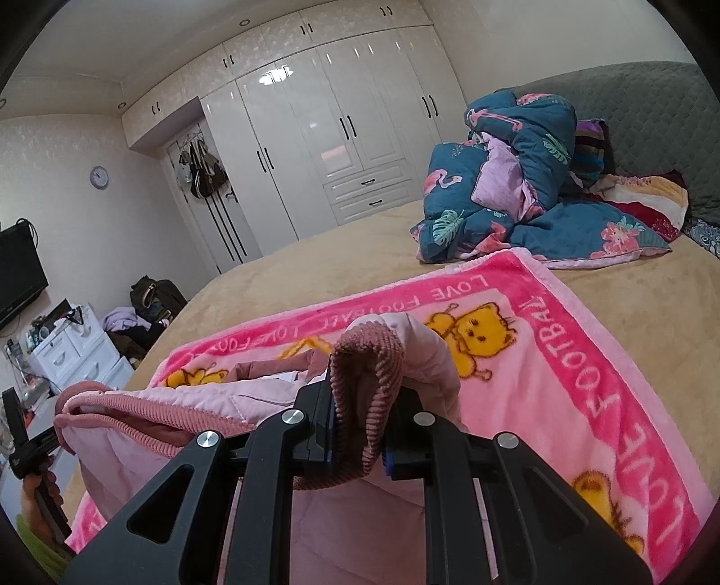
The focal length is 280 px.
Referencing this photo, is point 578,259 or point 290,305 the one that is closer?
point 578,259

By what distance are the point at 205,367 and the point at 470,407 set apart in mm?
612

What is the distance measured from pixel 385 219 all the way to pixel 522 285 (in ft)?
3.248

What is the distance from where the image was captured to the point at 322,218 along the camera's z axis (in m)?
2.480

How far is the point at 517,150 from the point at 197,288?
3247 mm

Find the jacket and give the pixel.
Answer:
(189, 405)

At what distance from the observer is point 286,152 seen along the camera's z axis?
218.0cm

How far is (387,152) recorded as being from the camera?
224.8 centimetres

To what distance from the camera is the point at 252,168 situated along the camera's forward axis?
7.244 ft

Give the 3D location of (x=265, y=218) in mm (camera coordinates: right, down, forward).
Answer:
(-866, -730, 2427)

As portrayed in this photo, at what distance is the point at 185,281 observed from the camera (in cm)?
265.4

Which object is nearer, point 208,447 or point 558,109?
point 208,447

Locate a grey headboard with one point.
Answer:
[653,99]

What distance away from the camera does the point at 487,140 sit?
0.784m

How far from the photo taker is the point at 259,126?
2.035 metres

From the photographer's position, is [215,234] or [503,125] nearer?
[503,125]

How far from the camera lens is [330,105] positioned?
79.40 inches

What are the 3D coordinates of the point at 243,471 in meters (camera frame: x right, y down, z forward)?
(-0.033, 0.050, 0.062)

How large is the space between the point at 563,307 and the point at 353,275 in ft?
2.046
